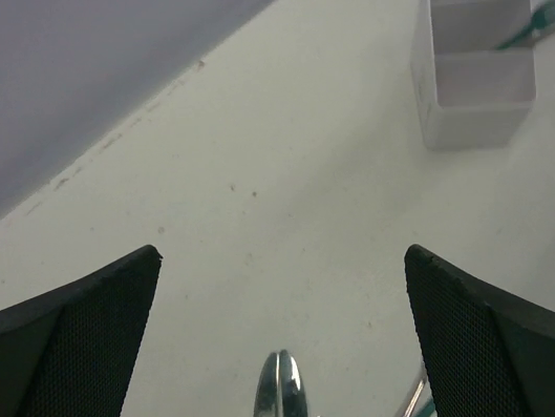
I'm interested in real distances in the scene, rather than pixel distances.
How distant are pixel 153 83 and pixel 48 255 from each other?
253 mm

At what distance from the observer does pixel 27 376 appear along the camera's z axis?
80 mm

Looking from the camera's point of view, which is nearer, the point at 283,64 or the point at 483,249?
the point at 483,249

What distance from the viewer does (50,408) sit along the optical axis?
87 mm

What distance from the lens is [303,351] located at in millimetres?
374

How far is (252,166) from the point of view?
1.542 ft

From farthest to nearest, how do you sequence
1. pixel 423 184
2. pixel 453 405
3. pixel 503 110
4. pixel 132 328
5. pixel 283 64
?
pixel 283 64
pixel 423 184
pixel 503 110
pixel 132 328
pixel 453 405

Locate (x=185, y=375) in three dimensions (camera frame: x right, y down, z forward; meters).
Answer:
(-0.085, 0.154, 0.382)

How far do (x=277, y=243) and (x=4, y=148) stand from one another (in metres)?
0.34

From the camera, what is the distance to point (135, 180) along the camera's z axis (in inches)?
19.22

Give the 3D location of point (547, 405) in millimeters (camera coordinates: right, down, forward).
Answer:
(46, 34, 67)

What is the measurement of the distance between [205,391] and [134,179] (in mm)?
252

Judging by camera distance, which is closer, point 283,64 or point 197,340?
point 197,340

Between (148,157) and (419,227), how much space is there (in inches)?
12.70

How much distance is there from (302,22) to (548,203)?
38.3cm

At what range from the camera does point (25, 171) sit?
51.8cm

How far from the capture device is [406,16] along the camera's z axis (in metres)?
0.54

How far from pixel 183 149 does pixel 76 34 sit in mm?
170

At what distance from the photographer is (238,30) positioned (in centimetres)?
57.1

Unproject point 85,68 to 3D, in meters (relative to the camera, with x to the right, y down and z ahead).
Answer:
(-0.229, -0.167, 0.495)

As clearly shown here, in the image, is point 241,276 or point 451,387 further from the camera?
point 241,276

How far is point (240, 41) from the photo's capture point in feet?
1.84

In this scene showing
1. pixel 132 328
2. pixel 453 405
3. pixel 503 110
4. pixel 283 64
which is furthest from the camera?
pixel 283 64
